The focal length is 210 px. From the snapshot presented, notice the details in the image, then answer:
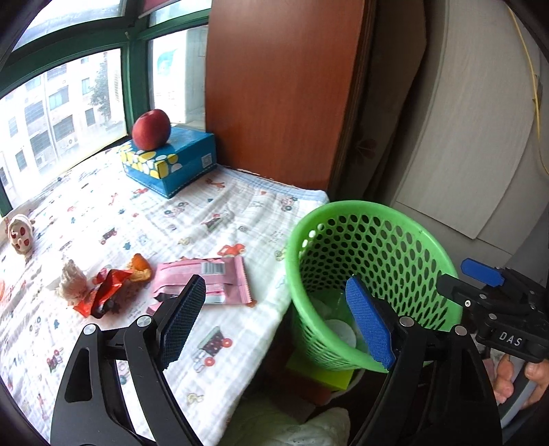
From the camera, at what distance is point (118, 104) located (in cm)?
53.5

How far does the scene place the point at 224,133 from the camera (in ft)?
1.40

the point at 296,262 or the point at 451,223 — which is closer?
the point at 296,262

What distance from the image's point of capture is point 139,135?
1.081ft

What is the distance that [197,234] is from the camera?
320 mm

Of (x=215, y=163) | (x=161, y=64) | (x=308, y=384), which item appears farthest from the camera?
(x=161, y=64)

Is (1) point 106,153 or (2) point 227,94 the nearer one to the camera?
(2) point 227,94

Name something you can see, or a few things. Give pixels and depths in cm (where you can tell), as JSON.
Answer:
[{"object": "green mesh basket", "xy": [374, 220]}, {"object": "red apple", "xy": [151, 129], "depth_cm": 33.3}, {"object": "orange peel", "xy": [139, 269], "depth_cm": 24.1}, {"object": "red wrapper", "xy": [101, 292], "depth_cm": 19.2}, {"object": "pink wrapper", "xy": [206, 278]}, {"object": "small round toy", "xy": [19, 233]}]

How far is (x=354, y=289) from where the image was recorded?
10.2 centimetres

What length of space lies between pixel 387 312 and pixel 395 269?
33.0cm

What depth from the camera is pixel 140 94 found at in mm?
564

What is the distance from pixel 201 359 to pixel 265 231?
0.695 feet

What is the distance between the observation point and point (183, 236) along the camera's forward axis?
316mm

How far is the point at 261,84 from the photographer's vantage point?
33.0 cm

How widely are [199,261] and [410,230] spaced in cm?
33.8

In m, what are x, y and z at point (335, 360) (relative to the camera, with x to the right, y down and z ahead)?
(0.075, 0.178, 0.222)

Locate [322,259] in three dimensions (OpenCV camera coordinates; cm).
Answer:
(8.4, 7.0, 37.5)

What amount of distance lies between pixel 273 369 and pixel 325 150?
442mm
